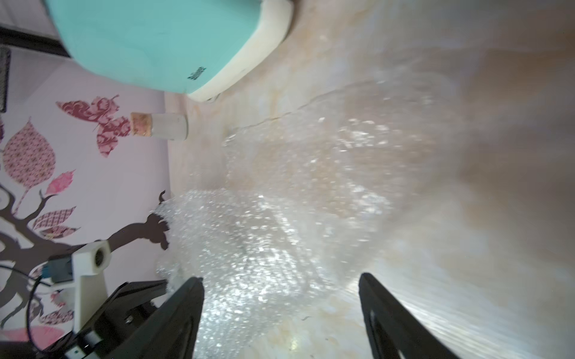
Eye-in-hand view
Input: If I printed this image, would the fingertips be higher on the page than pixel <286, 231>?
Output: no
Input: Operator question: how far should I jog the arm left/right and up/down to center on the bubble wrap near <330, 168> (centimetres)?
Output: right: 4.5 / up: 0.8
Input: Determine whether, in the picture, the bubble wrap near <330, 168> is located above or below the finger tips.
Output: above
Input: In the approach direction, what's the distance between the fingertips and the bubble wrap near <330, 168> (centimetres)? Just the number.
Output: 10.8
